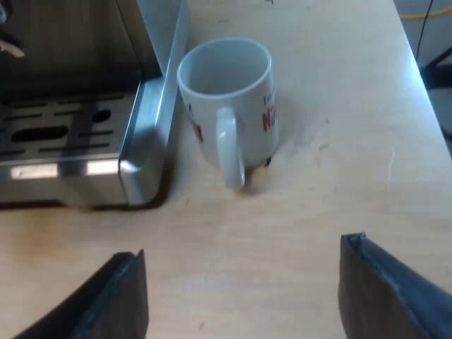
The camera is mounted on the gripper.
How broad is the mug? 7.6 cm
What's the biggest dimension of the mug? 12.1 cm
